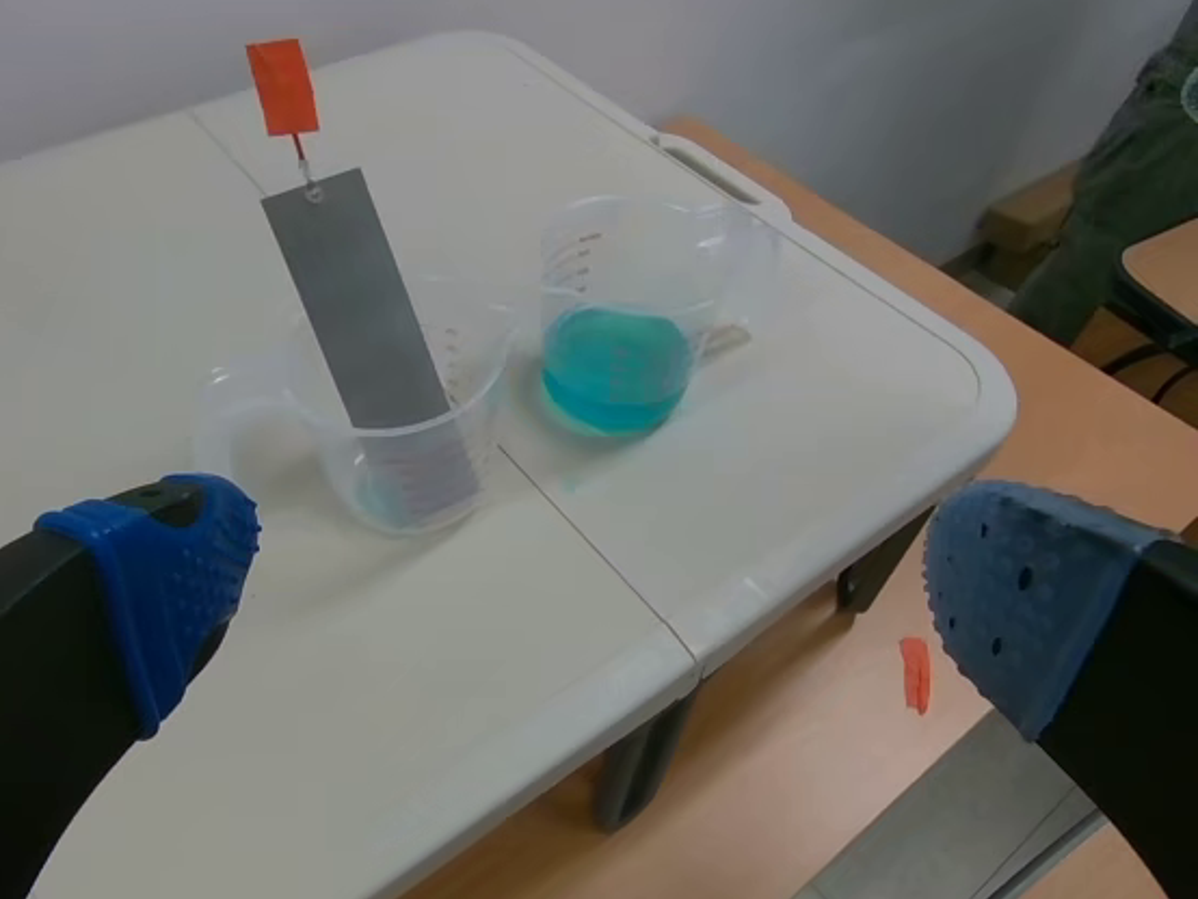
The blue liquid width, in millimeters?
About 74 mm.
In this picture, how far from the camera is the blue liquid, in millimeters?
About 410 mm.
